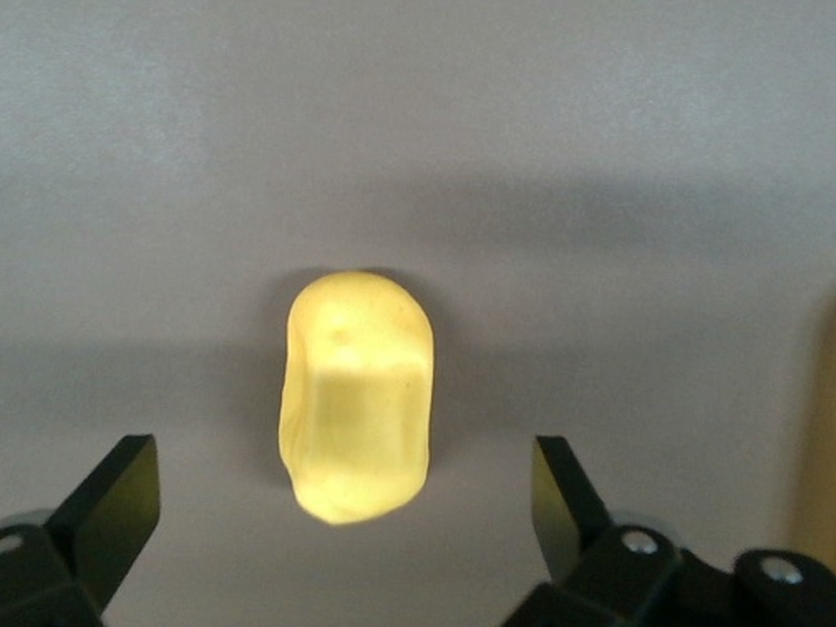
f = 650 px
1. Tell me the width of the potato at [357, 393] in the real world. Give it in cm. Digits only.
5.1
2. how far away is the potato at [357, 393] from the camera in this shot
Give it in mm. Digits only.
206
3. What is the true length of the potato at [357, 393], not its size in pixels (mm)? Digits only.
83
